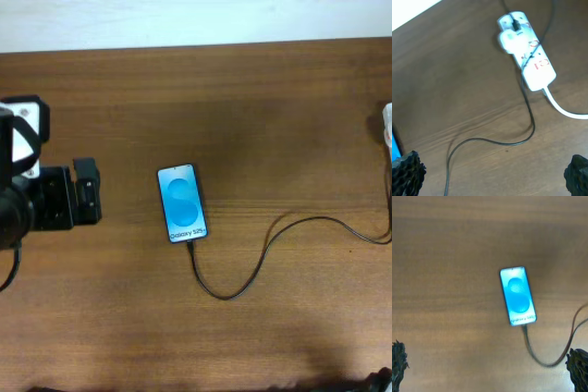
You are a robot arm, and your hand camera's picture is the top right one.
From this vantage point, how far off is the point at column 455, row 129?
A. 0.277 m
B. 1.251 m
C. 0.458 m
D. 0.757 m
C

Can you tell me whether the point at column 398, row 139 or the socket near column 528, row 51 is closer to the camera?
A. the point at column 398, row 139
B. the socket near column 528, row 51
B

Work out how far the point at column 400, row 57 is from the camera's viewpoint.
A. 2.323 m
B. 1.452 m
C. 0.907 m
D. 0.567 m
D

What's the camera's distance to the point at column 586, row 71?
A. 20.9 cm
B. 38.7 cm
B

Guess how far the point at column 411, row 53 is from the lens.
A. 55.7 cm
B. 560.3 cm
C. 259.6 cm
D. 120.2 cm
A

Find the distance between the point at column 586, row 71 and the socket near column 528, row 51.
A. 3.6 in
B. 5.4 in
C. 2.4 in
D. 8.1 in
B

